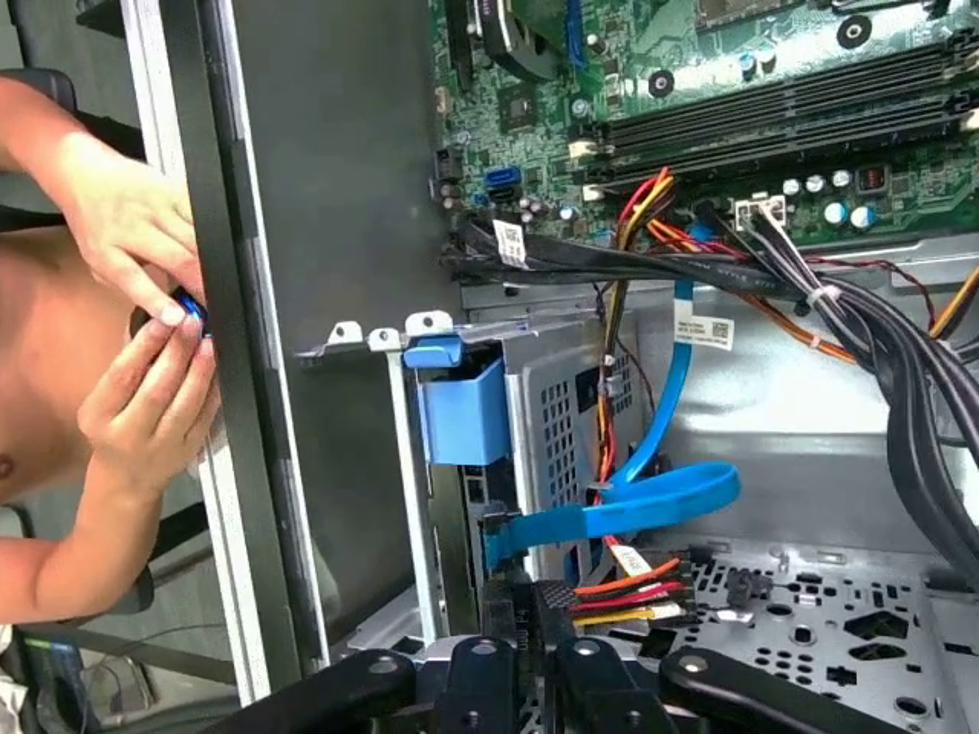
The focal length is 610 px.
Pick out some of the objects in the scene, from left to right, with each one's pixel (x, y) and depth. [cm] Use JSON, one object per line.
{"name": "green motherboard", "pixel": [508, 135], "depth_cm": 31.1}
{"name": "black cable bundle", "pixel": [549, 260], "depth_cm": 23.5}
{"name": "black cable bundle", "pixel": [904, 361], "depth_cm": 17.9}

